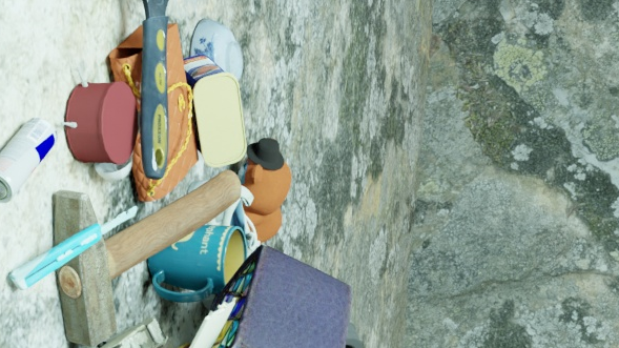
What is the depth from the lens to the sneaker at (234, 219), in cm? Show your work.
Edges: (245, 186), (204, 307)
Physical size across the view ≈ 17.5 cm
Size in pixels = sqrt((245 - 204)^2 + (307 - 186)^2) = 128 px
Focal length ≈ 960 px
Depth = focal length * physical size / size in pixels = 960 * 17.5 / 128 = 131.2 cm
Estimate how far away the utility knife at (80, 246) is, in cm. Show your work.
Edges: (10, 285), (137, 206)
Physical size across the view ≈ 14.1 cm
Size in pixels = sqrt((137 - 10)^2 + (285 - 206)^2) = 150 px
Depth = focal length * physical size / size in pixels = 960 * 14.1 / 150 = 90.2 cm
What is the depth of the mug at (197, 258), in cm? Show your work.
Edges: (155, 292), (246, 237)
Physical size across the view ≈ 12.7 cm
Size in pixels = sqrt((246 - 155)^2 + (292 - 237)^2) = 106 px
Depth = focal length * physical size / size in pixels = 960 * 12.7 / 106 = 115.0 cm
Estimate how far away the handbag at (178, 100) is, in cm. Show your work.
Edges: (138, 27), (171, 191)
Physical size across the view ≈ 18.9 cm
Size in pixels = sqrt((171 - 138)^2 + (191 - 27)^2) = 167 px
Depth = focal length * physical size / size in pixels = 960 * 18.9 / 167 = 108.6 cm
